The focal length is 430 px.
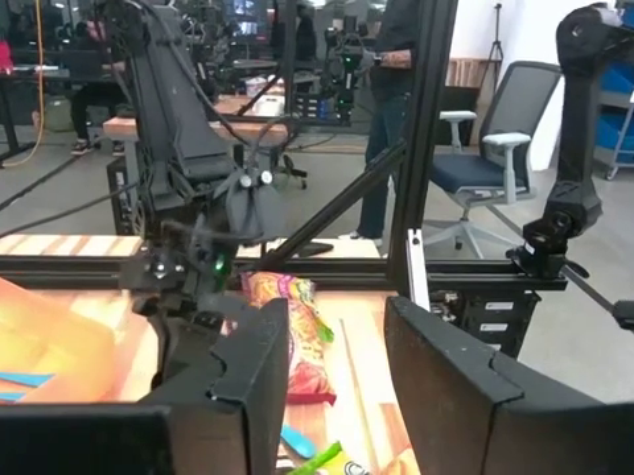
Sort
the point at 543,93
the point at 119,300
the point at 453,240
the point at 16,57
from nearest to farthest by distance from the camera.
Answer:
the point at 119,300 → the point at 543,93 → the point at 453,240 → the point at 16,57

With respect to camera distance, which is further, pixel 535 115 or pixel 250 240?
pixel 535 115

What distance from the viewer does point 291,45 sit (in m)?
2.033

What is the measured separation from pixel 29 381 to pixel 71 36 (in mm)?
3991

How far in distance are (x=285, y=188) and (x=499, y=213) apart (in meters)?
1.619

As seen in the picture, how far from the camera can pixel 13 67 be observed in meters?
3.499

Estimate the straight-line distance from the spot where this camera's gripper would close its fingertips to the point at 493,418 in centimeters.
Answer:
5.4

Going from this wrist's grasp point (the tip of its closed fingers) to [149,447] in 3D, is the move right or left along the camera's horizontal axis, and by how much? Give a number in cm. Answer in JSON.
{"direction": "left", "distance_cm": 2.1}

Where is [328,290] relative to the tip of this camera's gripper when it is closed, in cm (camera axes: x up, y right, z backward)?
(-6.4, 1.0, -56.7)

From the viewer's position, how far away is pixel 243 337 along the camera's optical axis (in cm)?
8.0

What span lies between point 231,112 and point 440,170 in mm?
1280

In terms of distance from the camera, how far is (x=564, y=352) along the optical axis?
1.934 m

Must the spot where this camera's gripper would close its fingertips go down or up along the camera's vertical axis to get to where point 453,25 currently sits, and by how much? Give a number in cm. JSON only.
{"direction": "up", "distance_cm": 28.2}

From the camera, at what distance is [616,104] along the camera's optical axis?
4.290 meters

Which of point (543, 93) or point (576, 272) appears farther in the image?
point (543, 93)

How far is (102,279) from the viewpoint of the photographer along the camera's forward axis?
64.1cm

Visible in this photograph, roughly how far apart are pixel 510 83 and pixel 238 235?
245.1cm

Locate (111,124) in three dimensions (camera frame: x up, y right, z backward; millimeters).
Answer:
(462, -841, -1718)

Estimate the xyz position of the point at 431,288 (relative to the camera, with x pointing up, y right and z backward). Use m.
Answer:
(-0.084, 0.187, -0.707)

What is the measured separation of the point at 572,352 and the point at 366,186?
180.7 centimetres

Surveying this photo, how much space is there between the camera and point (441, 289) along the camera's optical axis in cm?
70.9

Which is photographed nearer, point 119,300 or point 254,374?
point 254,374

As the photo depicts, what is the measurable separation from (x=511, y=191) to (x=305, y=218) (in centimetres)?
124.8

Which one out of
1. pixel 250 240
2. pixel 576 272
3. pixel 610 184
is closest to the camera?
pixel 250 240

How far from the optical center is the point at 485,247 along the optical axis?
102.36 inches

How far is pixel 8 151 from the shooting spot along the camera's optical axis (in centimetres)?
368.8

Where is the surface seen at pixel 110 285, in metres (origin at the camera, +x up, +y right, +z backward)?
(-0.073, -0.315, -0.639)
